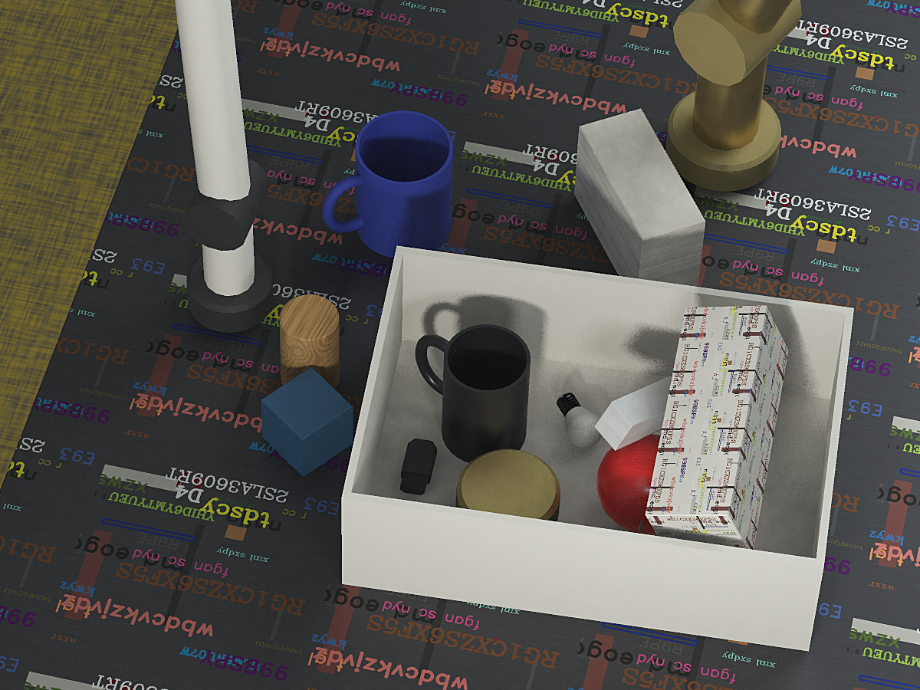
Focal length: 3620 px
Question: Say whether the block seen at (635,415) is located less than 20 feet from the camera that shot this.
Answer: yes

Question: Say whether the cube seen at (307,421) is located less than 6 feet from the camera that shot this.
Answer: no

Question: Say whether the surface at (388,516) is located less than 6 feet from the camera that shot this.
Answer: no

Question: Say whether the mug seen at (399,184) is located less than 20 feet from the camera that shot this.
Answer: yes

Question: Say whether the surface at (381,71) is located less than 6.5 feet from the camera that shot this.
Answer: no

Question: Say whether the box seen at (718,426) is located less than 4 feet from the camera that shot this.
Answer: no

